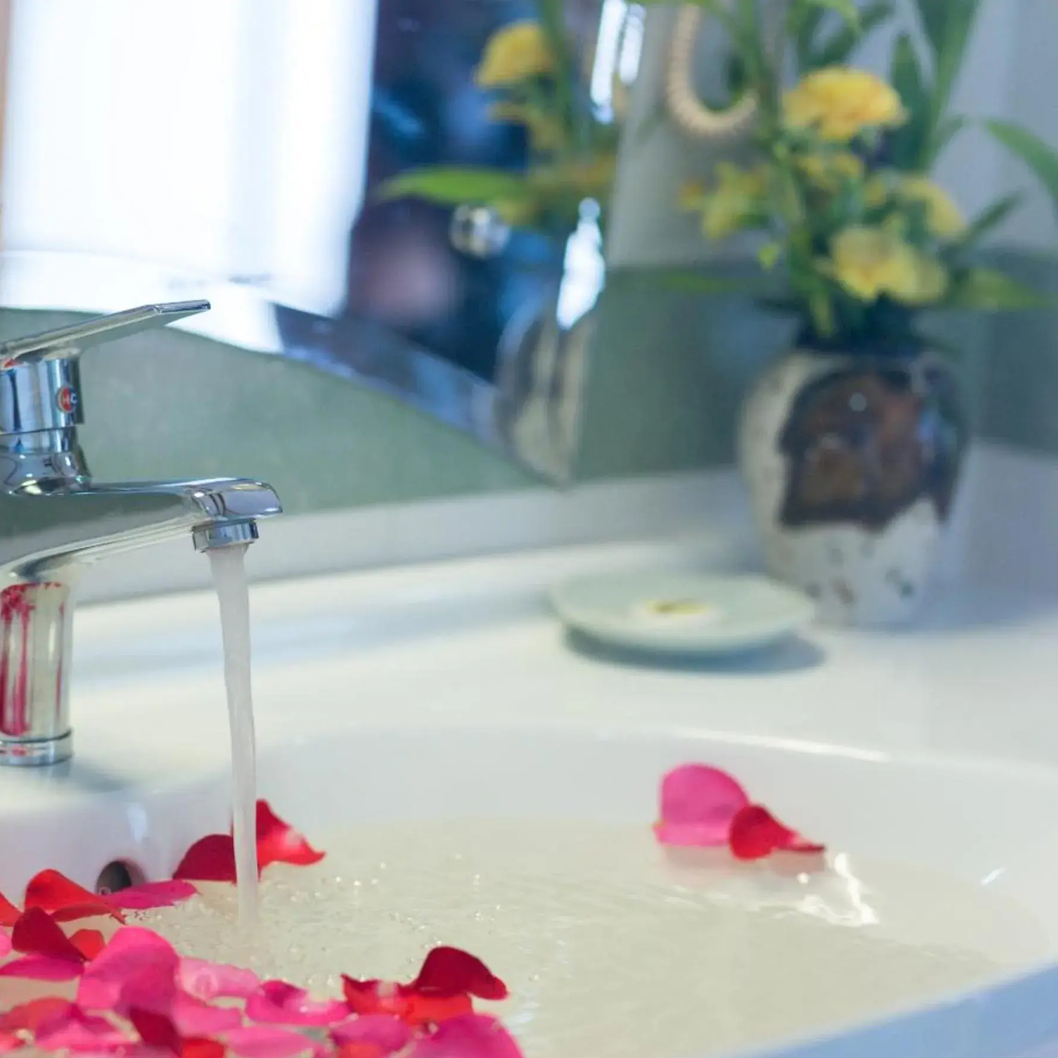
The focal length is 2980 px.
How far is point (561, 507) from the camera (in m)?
1.399
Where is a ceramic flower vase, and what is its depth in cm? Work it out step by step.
Location: (855, 474)
Edges: (849, 355), (859, 621)
Apparent size = sqrt((859 - 849)**2 + (621 - 355)**2) = 266 px
Real size ~ 12.1 cm
Depth = focal length * real size / apparent size = 2980 * 12.1 / 266 = 135.6 cm
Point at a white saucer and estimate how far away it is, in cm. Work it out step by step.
Location: (683, 611)
Edges: (550, 600), (813, 614)
Apparent size = sqrt((813 - 550)**2 + (614 - 600)**2) = 263 px
Real size ~ 11.6 cm
Depth = focal length * real size / apparent size = 2980 * 11.6 / 263 = 131.4 cm
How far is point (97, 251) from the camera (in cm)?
117.8
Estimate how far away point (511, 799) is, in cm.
119.1
